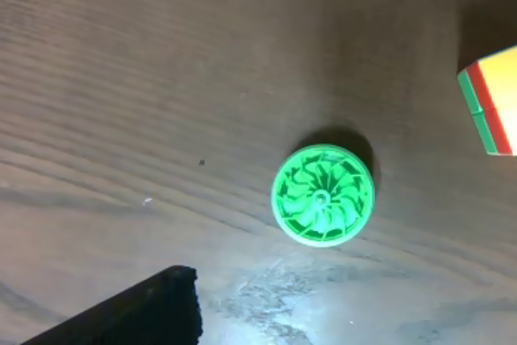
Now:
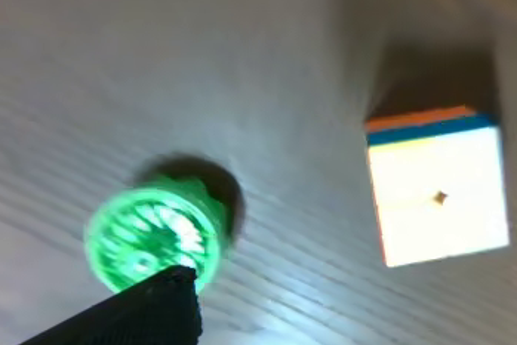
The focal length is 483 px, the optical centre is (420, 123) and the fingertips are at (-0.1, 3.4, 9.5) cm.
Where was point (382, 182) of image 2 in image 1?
[494, 86]
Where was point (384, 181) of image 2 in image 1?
[495, 84]
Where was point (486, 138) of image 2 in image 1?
out of view
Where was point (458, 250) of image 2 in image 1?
out of view
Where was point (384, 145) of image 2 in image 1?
[490, 57]
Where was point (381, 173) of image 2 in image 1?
[491, 79]
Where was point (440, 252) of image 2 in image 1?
out of view
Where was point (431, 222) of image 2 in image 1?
out of view
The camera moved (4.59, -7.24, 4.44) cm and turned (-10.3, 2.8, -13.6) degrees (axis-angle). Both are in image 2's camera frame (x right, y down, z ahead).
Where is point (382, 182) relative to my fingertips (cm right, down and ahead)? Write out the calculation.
Match in image 1: (494, 86)
Lens distortion: small
Without the rotation = (494, 86) rotated by (10.3, -2.8, 13.6) degrees = (489, 14)
Shift in y = 14 - 182 = -168 px
Pixels from centre = 14 - 123 = -109 px
Depth = (focal length * move down - pixels from centre * move ahead) / shift = (483 * (-7.24) - (-109) * 4.44) / (-168) = (-3496.92 - (-483.96)) / (-168) = -3012.96 / (-168) = 17.9 cm
Right of the camera = (x - centre x) * depth / focal length = (382 - 420) * 17.9 / 483 = -1.4 cm
Down from the camera = (y - centre y) * depth / focal length = (182 - 123) * 17.9 / 483 = 2.2 cm
Offset = (right, down, depth) - fingertips = (-1.4, 2.2, 17.9) - (-0.1, 3.4, 9.5) = (-1.3, -1.2, 8.4) cm
Would the fingertips close on that exact spot? no
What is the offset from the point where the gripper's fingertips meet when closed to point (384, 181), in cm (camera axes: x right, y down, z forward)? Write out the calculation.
Match in image 1: (495, 84)
Lens distortion: small
Without the rotation = (495, 84) rotated by (10.3, -2.8, 13.6) degrees = (491, 12)
Shift in y = 12 - 181 = -169 px
Pixels from centre = 12 - 123 = -111 px
Depth = (focal length * move down - pixels from centre * move ahead) / shift = (483 * (-7.24) - (-111) * 4.44) / (-169) = (-3496.92 - (-492.84)) / (-169) = -3004.08 / (-169) = 17.8 cm
Right of the camera = (x - centre x) * depth / focal length = (384 - 420) * 17.8 / 483 = -1.3 cm
Down from the camera = (y - centre y) * depth / focal length = (181 - 123) * 17.8 / 483 = 2.1 cm
Offset = (right, down, depth) - fingertips = (-1.3, 2.1, 17.8) - (-0.1, 3.4, 9.5) = (-1.2, -1.3, 8.3) cm
Would the fingertips close on that exact spot? no
